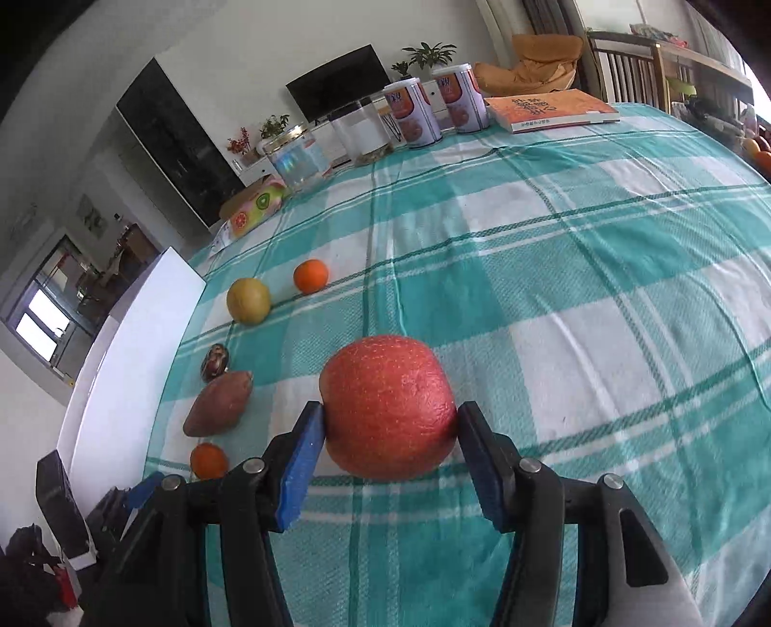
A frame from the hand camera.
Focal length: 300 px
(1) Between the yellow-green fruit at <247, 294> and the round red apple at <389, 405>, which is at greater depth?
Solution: yellow-green fruit
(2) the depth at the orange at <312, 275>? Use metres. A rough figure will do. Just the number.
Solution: 0.27
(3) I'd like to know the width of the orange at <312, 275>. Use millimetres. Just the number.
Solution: 34
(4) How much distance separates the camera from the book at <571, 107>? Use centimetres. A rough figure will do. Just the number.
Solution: 30
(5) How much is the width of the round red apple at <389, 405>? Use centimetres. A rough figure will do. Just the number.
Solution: 5
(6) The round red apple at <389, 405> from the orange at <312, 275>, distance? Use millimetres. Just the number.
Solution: 194
